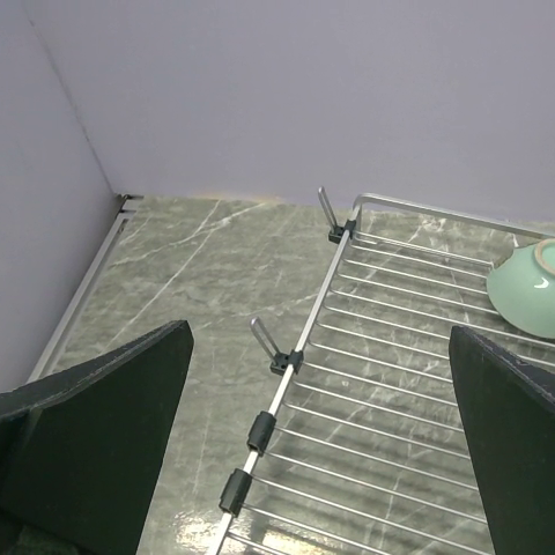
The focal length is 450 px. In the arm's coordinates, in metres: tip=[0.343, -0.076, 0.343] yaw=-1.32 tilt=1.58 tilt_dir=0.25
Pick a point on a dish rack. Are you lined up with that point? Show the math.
Dish rack: pixel (365, 471)
Spot straight below the gripper: (318, 534)
Gap right in the image ≈ 0.044 m
Gap up in the image ≈ 0.057 m
Image right, in the arm's axes = (cos(yaw), sin(yaw)) = (cos(-1.32), sin(-1.32)) = (0.248, -0.969)
Image up, in the arm's axes = (-sin(yaw), cos(yaw)) = (0.969, 0.248)
Move = gap right × image right + gap up × image up = 0.044 × (0.248, -0.969) + 0.057 × (0.969, 0.248) = (0.066, -0.028) m
New position = tip + move = (0.343, -0.076) + (0.066, -0.028) = (0.409, -0.104) m
Length of the move = √(0.066² + (-0.028)²) = 0.072 m
Lined up (within 0.02 m)? 0.072 ≥ 0.02, so no
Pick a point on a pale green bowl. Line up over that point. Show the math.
Pale green bowl: pixel (542, 289)
Spot straight below the gripper: (318, 534)
Gap right in the image ≈ 0.219 m
Gap up in the image ≈ 0.205 m
Image right, in the arm's axes = (cos(yaw), sin(yaw)) = (cos(-1.32), sin(-1.32)) = (0.248, -0.969)
Image up, in the arm's axes = (-sin(yaw), cos(yaw)) = (0.969, 0.248)
Move = gap right × image right + gap up × image up = 0.219 × (0.248, -0.969) + 0.205 × (0.969, 0.248) = (0.253, -0.161) m
New position = tip + move = (0.343, -0.076) + (0.253, -0.161) = (0.596, -0.237) m
Length of the move = √(0.253² + (-0.161)²) = 0.300 m
Lined up before the move (within 0.02 m)? 0.300 ≥ 0.02, so no
